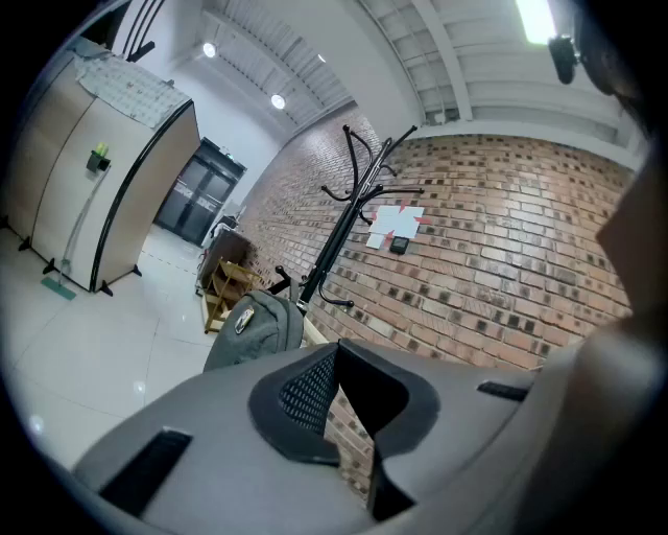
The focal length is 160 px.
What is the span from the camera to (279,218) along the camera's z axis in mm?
1802

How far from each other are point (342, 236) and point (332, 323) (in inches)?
20.34

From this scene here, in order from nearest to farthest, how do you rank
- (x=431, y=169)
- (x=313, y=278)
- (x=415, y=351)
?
1. (x=313, y=278)
2. (x=415, y=351)
3. (x=431, y=169)

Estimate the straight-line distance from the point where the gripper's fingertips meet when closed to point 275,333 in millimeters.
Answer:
216

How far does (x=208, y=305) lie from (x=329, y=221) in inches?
59.78

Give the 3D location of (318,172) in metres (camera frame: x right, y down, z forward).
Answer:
(-0.197, -1.106, 1.690)

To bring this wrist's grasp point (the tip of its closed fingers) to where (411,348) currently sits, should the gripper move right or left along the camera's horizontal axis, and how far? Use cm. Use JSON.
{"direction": "right", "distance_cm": 28.6}

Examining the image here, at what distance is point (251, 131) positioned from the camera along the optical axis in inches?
145.31

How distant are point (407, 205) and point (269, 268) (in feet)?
4.172

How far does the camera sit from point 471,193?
0.594m

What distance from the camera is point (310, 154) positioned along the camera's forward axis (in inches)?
88.53

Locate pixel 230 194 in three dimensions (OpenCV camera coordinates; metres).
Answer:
(-3.235, -2.212, 4.070)

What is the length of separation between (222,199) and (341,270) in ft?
16.740

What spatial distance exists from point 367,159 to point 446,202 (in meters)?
0.864

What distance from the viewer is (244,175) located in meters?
4.114

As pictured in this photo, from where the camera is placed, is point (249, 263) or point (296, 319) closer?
point (296, 319)

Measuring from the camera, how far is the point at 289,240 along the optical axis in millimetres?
1419

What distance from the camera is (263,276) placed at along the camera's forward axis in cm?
146.0

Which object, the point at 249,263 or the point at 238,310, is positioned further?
the point at 249,263

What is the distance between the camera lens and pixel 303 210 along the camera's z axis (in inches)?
59.39

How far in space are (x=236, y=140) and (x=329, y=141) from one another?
3.831 metres

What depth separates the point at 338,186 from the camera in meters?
1.304

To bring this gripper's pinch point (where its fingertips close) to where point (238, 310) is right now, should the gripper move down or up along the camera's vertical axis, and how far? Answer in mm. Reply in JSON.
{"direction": "down", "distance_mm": 55}

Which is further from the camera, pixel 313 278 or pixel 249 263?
pixel 249 263

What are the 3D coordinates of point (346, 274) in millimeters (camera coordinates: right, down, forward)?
(58, 42, 873)

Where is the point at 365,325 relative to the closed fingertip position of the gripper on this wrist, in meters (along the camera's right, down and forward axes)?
(0.129, 0.213, 0.574)

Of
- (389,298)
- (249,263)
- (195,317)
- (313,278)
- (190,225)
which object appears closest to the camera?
(313,278)
